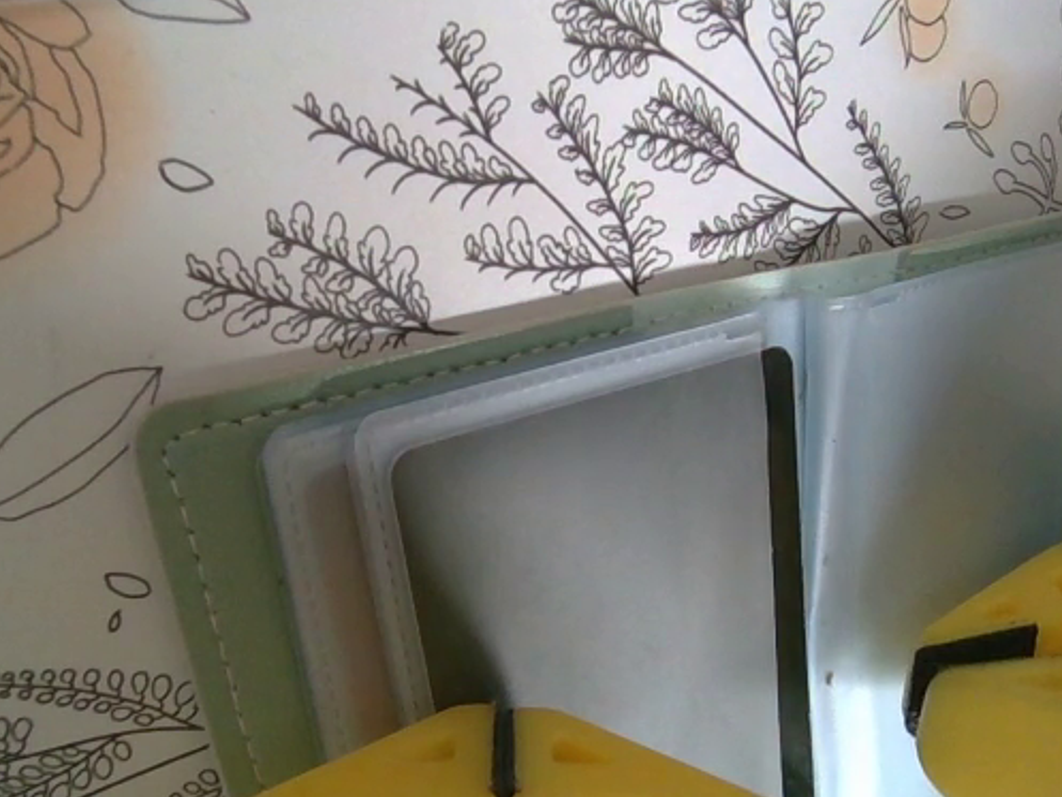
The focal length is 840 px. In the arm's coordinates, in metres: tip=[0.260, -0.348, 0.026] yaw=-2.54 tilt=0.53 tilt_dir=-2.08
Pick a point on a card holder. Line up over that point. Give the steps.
Card holder: at (204, 550)
Spot straight below the gripper: (473, 717)
Offset right in the picture ≈ -0.028 m
Offset up in the picture ≈ 0.024 m
Picture right, in the arm's axes = (cos(yaw), sin(yaw)) = (cos(-2.54), sin(-2.54)) = (-0.824, -0.566)
Picture up, in the arm's axes = (-sin(yaw), cos(yaw)) = (0.566, -0.824)
Move = offset right * picture right + offset up * picture up = -0.028 * (-0.824, -0.566) + 0.024 * (0.566, -0.824) = (0.037, -0.004) m
New position = tip + move = (0.260, -0.348) + (0.037, -0.004) = (0.297, -0.352) m
Length of the move = sqrt(0.037^2 + (-0.004)^2) = 0.037 m
Lined up before the move (within 0.02 m)? 0.037 >= 0.02, so no
